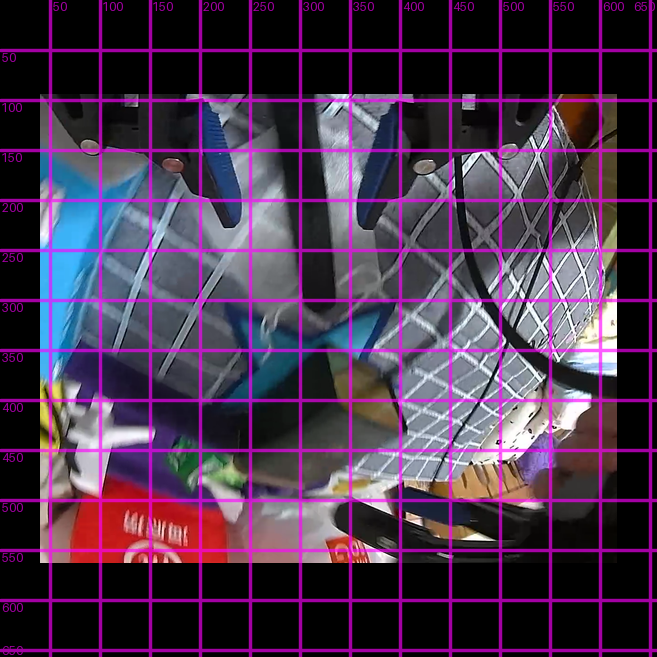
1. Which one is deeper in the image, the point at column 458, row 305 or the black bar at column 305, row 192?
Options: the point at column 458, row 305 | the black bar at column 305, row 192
the point at column 458, row 305
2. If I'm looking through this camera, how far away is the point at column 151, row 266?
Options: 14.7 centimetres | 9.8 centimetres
14.7 centimetres
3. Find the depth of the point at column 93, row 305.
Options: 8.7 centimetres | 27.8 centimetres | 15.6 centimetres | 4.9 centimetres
15.6 centimetres
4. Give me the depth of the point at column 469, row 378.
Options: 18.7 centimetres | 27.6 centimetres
27.6 centimetres
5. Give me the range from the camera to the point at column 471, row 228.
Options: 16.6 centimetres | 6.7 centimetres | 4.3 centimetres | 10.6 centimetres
16.6 centimetres
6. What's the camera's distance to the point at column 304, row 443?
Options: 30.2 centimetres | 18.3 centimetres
18.3 centimetres
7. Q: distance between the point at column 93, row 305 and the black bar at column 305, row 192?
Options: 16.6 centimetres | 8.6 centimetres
16.6 centimetres
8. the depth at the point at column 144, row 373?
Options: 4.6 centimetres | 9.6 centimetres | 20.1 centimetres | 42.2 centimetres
20.1 centimetres
